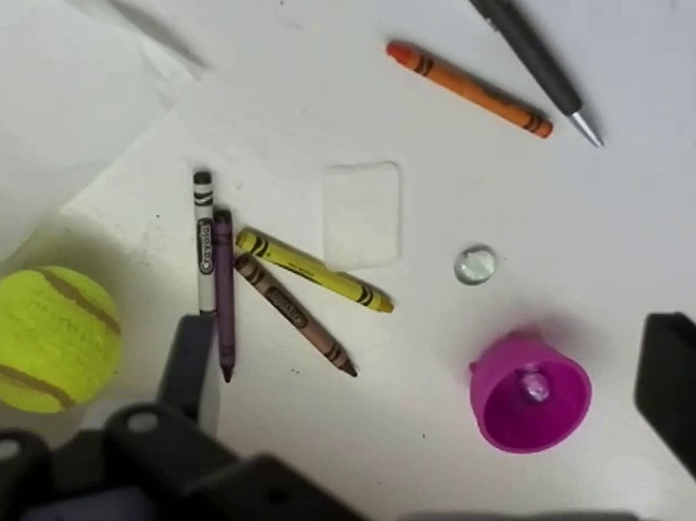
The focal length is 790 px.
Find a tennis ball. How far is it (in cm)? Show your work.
Position in the image: (46, 341)
Endpoints: (33, 268), (59, 411)
Apparent span = √((59 − 33)² + (411 − 268)²) = 145 px
True span ≈ 5.9 cm
Distance from the camera = focal length × true span / apparent span = 790 × 5.9 / 145 = 32.1 cm
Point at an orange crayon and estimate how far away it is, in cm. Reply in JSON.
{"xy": [472, 89], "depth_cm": 34.5}
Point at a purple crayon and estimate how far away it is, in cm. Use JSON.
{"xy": [223, 295], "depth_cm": 37.1}
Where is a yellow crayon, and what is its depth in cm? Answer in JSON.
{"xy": [316, 269], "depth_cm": 37.2}
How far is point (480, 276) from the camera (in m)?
0.389
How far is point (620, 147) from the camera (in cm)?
37.0
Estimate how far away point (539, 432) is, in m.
0.400
